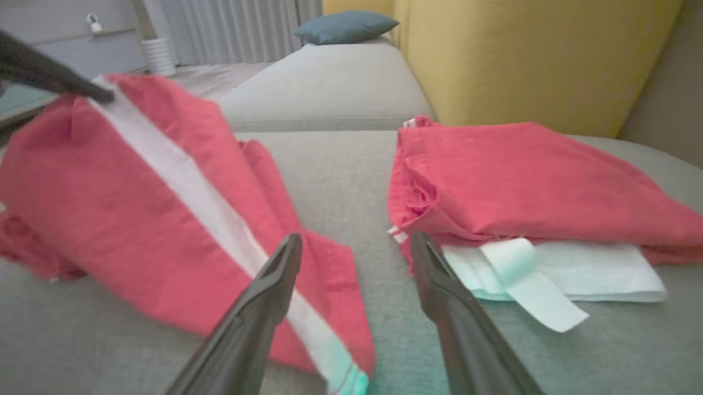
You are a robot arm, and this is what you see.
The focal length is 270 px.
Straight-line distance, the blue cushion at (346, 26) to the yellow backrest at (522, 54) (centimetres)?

130.4 cm

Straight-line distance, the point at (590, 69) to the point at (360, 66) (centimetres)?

61.4 cm

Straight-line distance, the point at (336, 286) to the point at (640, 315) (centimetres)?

17.5 cm

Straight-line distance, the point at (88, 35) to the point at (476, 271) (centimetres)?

309.3 cm

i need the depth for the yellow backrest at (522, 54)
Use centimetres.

41.4 cm

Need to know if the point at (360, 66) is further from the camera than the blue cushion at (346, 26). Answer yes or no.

no

